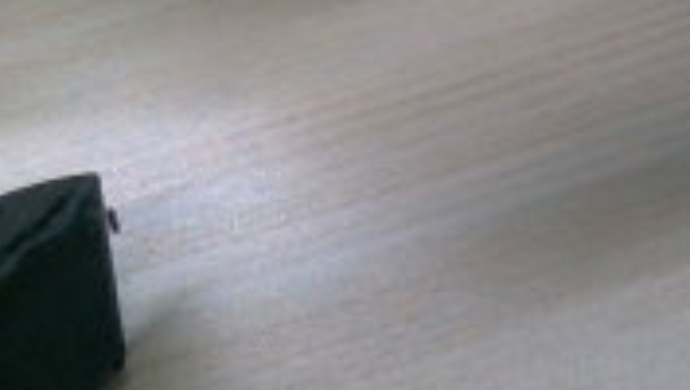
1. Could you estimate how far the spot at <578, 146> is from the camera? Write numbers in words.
one hundred six millimetres
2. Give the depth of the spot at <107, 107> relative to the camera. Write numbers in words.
one hundred sixteen millimetres
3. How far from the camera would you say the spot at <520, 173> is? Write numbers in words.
one hundred six millimetres
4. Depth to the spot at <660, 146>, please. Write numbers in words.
one hundred five millimetres
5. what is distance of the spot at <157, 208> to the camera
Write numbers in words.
one hundred nine millimetres
